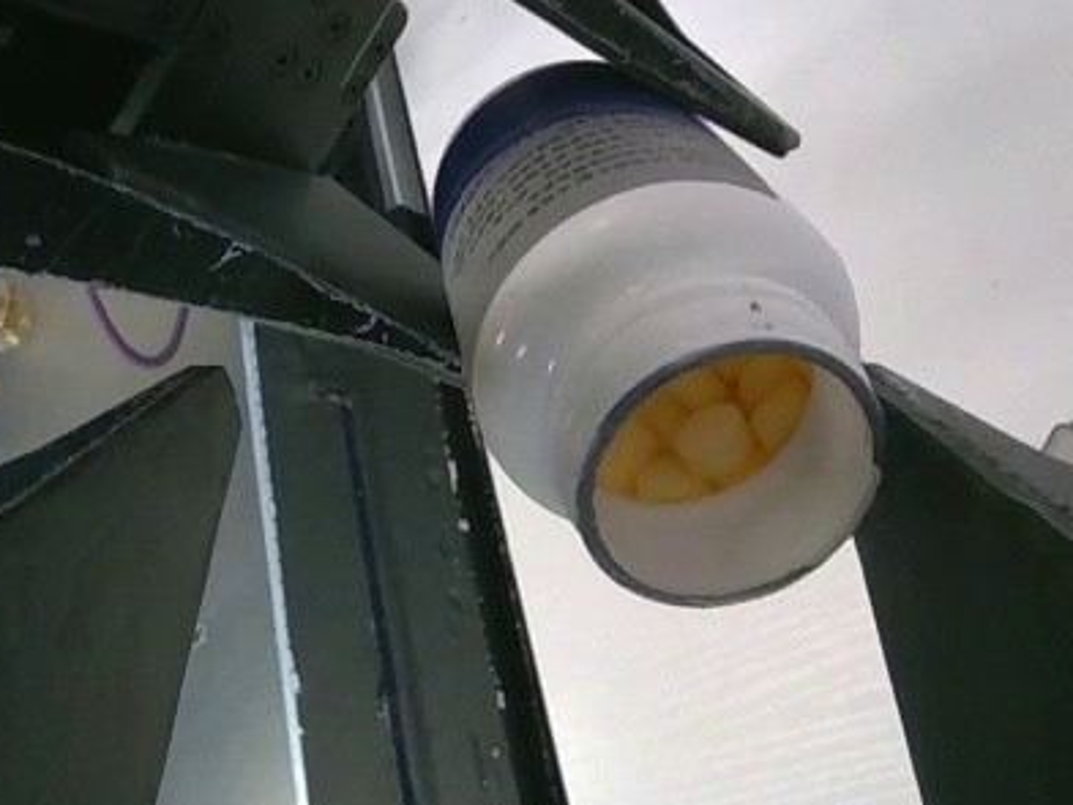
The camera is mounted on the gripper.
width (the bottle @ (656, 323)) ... 4.8cm.
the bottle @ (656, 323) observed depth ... 12.0cm.
